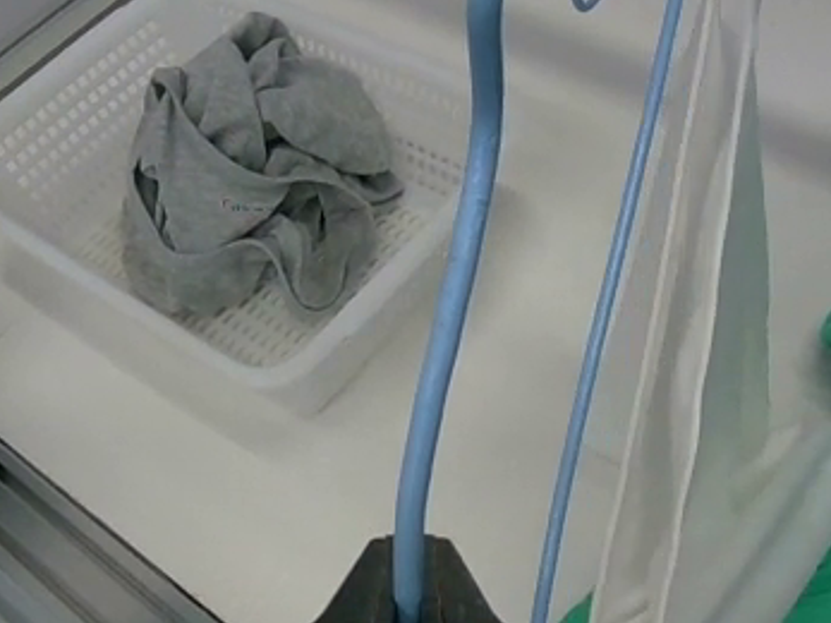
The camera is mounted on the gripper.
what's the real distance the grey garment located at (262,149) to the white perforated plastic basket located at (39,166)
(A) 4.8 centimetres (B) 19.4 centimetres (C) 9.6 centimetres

(B)

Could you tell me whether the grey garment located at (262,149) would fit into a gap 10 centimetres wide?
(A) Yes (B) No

(B)

